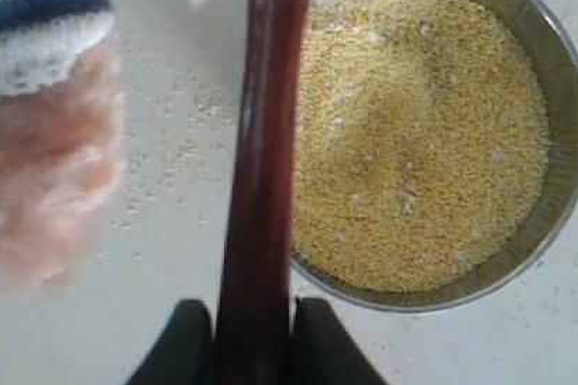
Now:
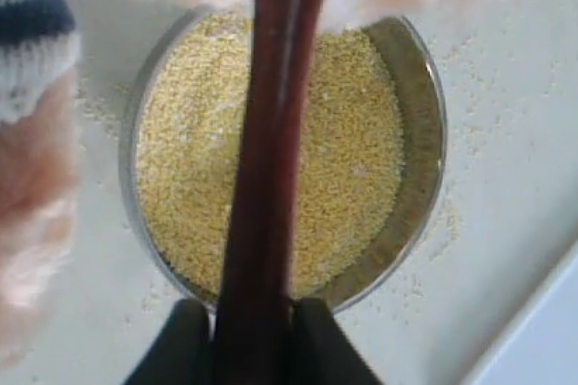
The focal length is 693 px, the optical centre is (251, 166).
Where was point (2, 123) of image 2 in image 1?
[40, 86]
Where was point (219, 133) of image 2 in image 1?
[337, 123]
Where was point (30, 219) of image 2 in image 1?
[64, 163]
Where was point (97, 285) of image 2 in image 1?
hidden
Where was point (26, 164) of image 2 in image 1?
[62, 119]
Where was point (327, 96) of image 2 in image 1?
[456, 79]
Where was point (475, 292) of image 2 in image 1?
out of view
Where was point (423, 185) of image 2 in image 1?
[569, 164]
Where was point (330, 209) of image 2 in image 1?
[467, 195]
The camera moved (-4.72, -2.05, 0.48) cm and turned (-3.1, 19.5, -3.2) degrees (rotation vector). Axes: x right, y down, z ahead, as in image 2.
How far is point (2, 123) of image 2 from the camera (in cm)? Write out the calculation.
Match in image 1: (40, 86)
Lens distortion: small
With the camera's turn undone = (40, 86) rotated by (3.1, -19.5, 3.2) degrees = (-257, 7)
Disparity in x = -257 − 2 = -259 px
Pixels from centre = -257 − 251 = -508 px
Depth = (focal length × move right − pixels from centre × move ahead) ÷ disparity = (693 × (-4.72) − (-508) × 0.48) ÷ (-259) = (-3270.96 − (-243.84)) ÷ (-259) = -3027.12 ÷ (-259) = 11.7 cm
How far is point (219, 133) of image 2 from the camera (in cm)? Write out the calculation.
Match in image 1: (337, 123)
Lens distortion: small
With the camera's turn undone = (337, 123) rotated by (3.1, -19.5, 3.2) degrees = (102, 82)
Disparity in x = 102 − 219 = -117 px
Pixels from centre = 102 − 251 = -149 px
Depth = (focal length × move right − pixels from centre × move ahead) ÷ disparity = (693 × (-4.72) − (-149) × 0.48) ÷ (-117) = (-3270.96 − (-71.52)) ÷ (-117) = -3199.44 ÷ (-117) = 27.3 cm
